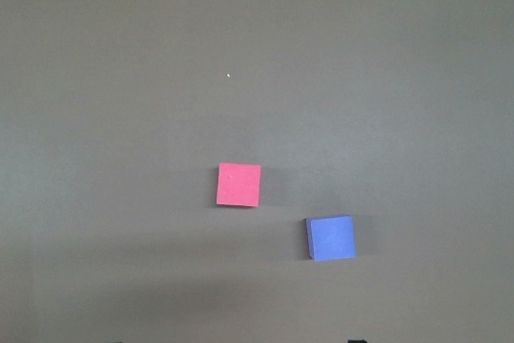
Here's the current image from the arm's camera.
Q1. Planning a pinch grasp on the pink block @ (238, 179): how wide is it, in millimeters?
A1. The span of the pink block @ (238, 179) from edge to edge is 58 mm.

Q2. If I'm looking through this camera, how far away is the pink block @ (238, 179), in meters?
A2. The pink block @ (238, 179) lies at roughly 0.536 m from the camera.

